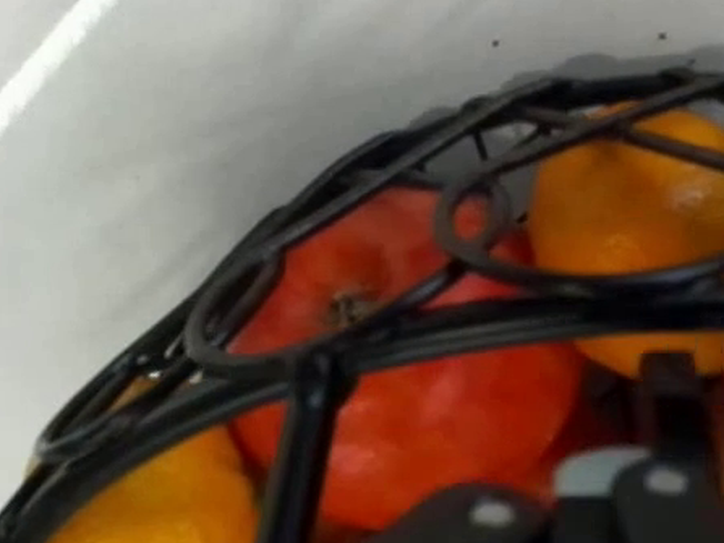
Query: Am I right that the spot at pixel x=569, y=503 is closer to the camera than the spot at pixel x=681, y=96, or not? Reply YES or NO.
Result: YES
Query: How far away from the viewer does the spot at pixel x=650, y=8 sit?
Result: Looks like 23.6 cm.
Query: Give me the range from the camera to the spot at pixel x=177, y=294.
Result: About 31.5 cm.
